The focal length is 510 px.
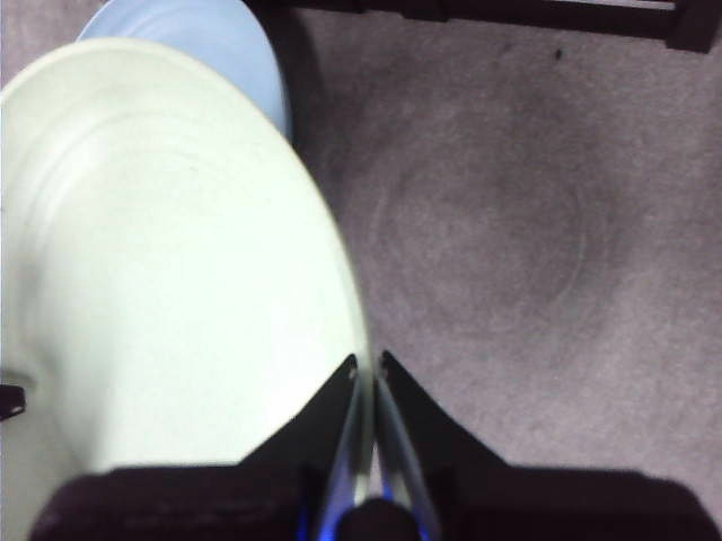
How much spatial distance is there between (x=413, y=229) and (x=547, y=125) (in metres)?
0.081

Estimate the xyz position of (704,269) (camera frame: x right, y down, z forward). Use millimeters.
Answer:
(139, 0, 212)

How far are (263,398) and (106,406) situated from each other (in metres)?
0.073

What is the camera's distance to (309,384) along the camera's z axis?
6.15 inches

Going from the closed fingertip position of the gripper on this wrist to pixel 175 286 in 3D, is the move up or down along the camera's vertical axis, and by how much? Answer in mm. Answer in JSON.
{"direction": "up", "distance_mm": 20}

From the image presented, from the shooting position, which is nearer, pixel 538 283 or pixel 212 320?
pixel 212 320

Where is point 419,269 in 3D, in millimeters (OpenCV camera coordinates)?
(26, 0, 266)

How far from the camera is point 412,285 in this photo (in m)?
0.268

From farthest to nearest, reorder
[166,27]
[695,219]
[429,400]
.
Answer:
[166,27]
[695,219]
[429,400]

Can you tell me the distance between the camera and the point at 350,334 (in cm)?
14.8

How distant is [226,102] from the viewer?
0.488ft

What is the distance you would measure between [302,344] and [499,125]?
0.508 feet

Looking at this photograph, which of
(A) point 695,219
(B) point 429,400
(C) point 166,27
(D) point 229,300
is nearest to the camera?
(B) point 429,400

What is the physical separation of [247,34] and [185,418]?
226mm

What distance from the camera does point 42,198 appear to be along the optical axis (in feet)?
0.625

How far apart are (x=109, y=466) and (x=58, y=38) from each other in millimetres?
350

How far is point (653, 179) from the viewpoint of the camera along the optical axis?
22.0 cm

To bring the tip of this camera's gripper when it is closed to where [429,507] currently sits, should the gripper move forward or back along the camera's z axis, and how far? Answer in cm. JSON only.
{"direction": "back", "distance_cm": 6.2}

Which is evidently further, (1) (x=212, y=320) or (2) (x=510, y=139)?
(2) (x=510, y=139)

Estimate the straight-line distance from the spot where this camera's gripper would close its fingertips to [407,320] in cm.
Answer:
13.7

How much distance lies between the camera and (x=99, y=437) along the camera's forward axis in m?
0.197

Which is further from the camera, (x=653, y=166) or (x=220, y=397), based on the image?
(x=653, y=166)

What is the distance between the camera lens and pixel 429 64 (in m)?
0.263

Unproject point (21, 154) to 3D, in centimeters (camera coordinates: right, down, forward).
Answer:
(-12.4, -4.1, 18.2)

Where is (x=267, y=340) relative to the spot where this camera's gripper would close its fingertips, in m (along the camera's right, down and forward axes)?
(-0.033, -0.003, 0.030)

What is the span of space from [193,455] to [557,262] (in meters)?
0.174

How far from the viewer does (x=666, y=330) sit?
21.8 cm
